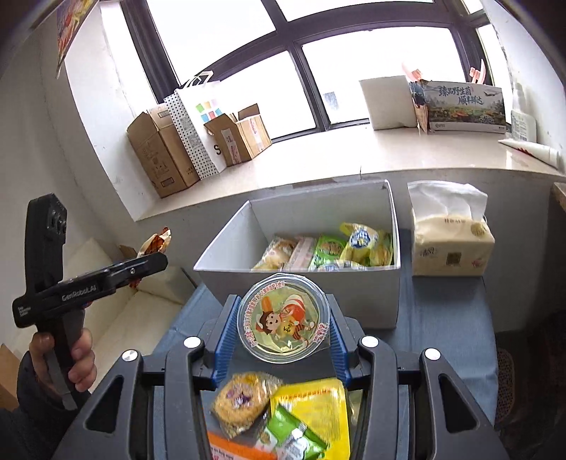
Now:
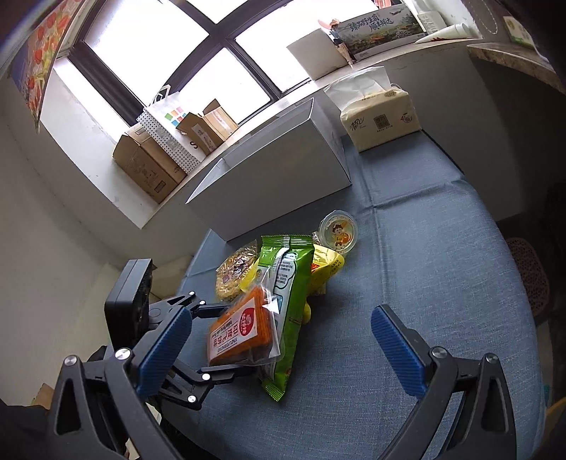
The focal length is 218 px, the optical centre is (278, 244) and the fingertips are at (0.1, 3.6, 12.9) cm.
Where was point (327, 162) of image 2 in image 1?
[387, 304]
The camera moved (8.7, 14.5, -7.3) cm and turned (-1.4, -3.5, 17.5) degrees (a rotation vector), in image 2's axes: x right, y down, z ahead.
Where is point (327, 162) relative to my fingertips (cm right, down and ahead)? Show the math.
Match in image 1: (387, 304)
Lens distortion: too large to triangulate
Depth ≈ 29.4 cm
Right of the camera ≈ 7.0 cm
Down from the camera ≈ -11.9 cm
From the fingertips = (right, down, depth) - fingertips = (7.0, -11.9, 29.4) - (0.1, 3.6, 12.9) = (6.9, -15.5, 16.5) cm
Is that point where the fingertips would close? no
